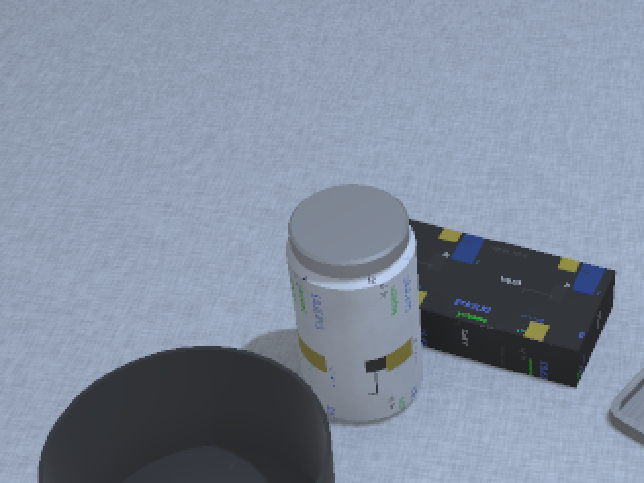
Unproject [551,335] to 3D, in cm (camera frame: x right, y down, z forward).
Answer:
(15.6, 6.4, 95.0)

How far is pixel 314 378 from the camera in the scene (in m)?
0.946

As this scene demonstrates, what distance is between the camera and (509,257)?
1011 mm

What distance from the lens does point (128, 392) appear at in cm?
90.0

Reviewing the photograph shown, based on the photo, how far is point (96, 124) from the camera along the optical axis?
123.3 cm

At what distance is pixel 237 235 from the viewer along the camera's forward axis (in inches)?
43.79

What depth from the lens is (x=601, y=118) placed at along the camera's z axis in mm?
1184

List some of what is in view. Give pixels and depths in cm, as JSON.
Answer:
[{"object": "jar", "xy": [357, 300], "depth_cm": 87.5}]

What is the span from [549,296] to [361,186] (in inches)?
6.58

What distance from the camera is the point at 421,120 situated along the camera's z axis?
3.942 feet

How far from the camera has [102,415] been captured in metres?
0.895

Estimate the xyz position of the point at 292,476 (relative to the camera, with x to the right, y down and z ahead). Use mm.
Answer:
(-19, 154, 927)
